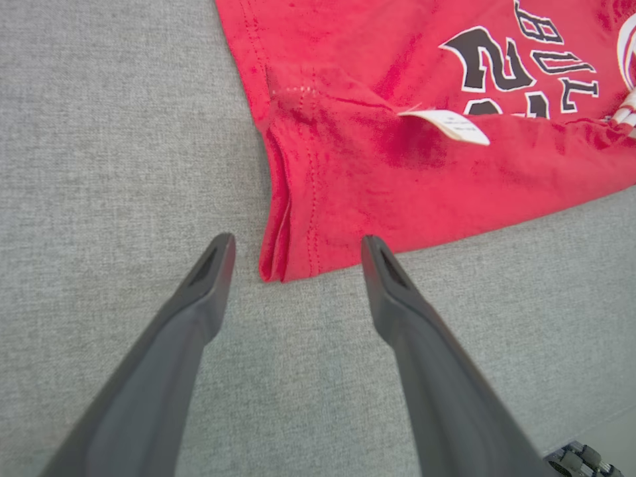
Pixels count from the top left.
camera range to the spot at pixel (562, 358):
210 millimetres
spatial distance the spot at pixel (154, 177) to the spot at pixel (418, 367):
123 millimetres
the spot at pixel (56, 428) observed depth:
108 millimetres
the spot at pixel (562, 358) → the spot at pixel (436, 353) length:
195 millimetres
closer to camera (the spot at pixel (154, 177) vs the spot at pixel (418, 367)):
the spot at pixel (418, 367)
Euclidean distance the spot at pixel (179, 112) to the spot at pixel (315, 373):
135 millimetres
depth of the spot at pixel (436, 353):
70 millimetres
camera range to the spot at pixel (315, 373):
148 millimetres
